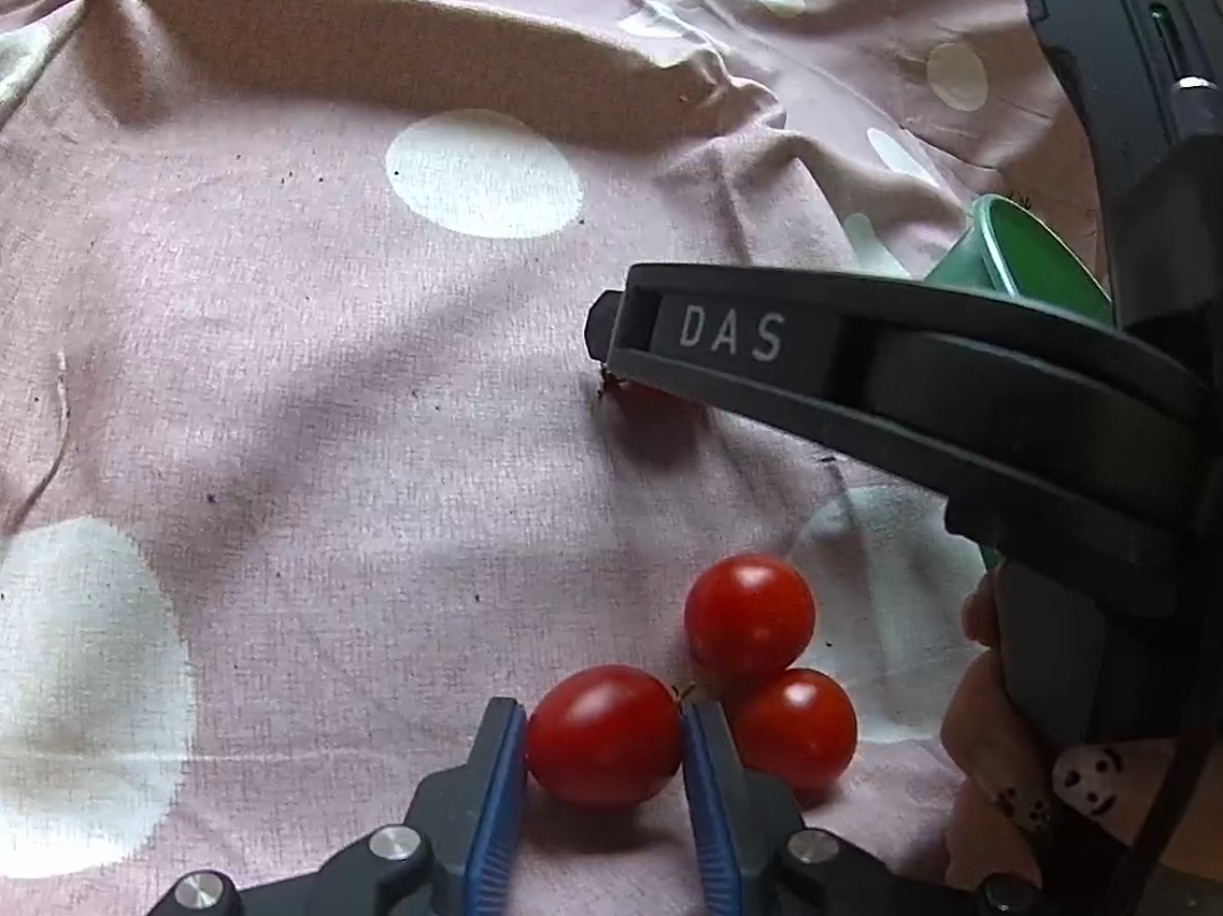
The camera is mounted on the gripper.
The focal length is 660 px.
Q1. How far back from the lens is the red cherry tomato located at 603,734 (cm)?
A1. 10.8 cm

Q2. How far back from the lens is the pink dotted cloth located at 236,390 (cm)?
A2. 12.4 cm

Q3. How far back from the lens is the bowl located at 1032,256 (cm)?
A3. 23.1 cm

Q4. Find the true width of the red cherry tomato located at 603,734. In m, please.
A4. 0.027 m

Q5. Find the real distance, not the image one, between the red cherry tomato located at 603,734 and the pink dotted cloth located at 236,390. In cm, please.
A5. 10.5 cm

